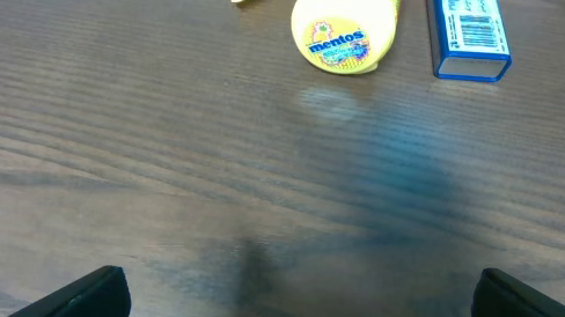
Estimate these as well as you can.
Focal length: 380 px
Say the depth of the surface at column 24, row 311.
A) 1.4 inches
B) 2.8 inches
B) 2.8 inches
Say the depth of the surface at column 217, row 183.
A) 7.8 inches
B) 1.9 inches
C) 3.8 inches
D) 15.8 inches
A) 7.8 inches
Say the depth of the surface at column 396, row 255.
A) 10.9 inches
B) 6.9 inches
B) 6.9 inches
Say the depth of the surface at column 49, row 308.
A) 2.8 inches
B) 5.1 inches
A) 2.8 inches
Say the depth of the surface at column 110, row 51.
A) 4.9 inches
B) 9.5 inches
B) 9.5 inches
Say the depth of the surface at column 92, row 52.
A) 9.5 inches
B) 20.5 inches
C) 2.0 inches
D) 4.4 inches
A) 9.5 inches
